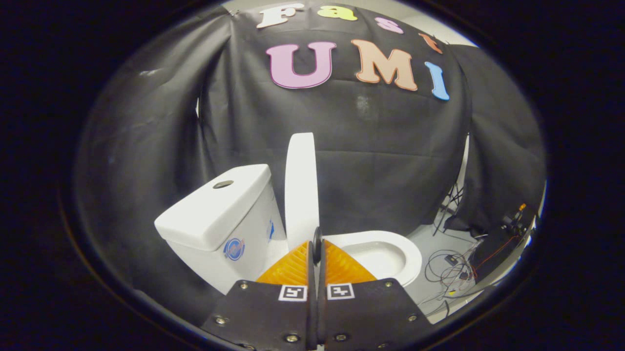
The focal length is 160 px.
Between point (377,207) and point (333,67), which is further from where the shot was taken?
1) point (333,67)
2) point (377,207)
2
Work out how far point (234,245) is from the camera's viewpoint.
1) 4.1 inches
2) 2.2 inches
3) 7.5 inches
3
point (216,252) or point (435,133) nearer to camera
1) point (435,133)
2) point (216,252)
2
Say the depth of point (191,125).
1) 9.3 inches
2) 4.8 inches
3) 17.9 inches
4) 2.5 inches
3
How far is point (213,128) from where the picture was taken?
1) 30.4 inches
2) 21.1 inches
2
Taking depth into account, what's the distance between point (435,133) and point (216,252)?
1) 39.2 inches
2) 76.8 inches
1
